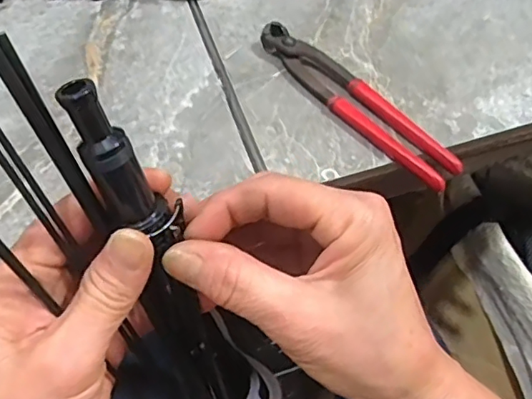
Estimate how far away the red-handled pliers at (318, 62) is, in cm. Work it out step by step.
Edge pixels: (265, 24), (455, 175)
Actual size across the view ≈ 19.6 cm
Size in pixels = √((455 − 265)² + (175 − 24)²) = 243 px
Focal length ≈ 550 px
Distance from the camera = focal length × actual size / size in pixels = 550 × 19.6 / 243 = 44.4 cm
